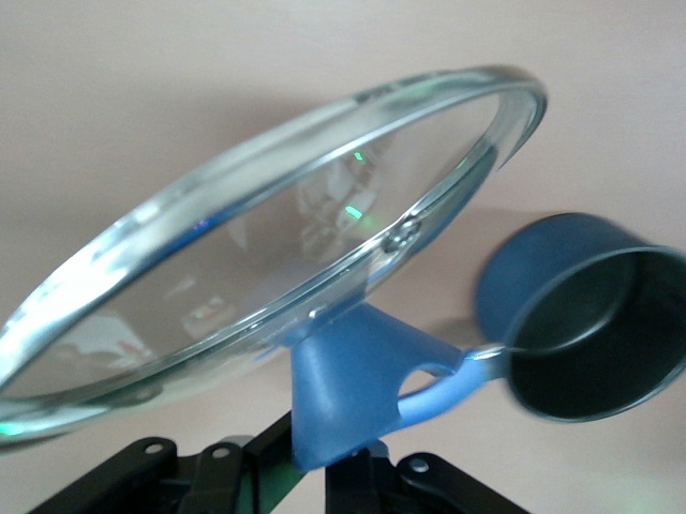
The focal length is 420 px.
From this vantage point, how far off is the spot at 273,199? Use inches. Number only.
10.0
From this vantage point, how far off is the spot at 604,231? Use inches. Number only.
13.0
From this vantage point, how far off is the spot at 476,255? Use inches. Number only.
14.5
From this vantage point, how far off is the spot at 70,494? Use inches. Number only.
3.8
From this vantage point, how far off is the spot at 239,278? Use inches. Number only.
10.8
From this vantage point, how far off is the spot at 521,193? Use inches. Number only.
13.5
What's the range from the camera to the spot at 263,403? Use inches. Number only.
17.0
